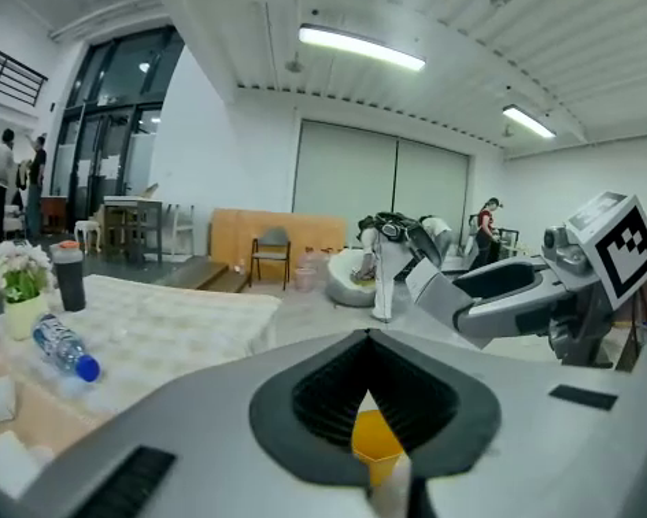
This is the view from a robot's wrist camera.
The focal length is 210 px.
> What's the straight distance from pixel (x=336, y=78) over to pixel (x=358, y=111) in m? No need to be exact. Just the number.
0.8
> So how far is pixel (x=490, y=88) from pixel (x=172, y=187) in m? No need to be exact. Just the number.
4.7
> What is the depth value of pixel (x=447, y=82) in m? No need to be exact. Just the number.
1.7
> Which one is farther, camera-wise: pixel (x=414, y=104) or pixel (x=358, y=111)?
pixel (x=358, y=111)
